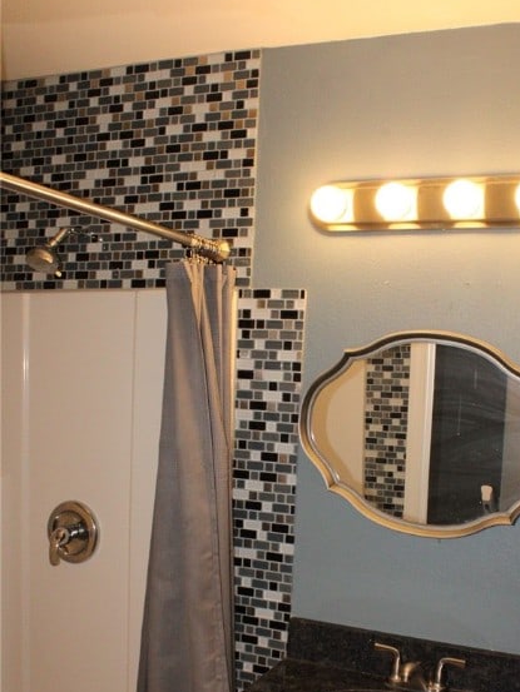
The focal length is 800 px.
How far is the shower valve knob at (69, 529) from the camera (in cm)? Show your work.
Opposite edges: (72, 500), (72, 564)
Real size ≈ 18.8 cm
Apparent size = 564 − 500 = 64 px
Depth = focal length × real size ÷ apparent size = 800 × 18.8 ÷ 64 = 235.0 cm
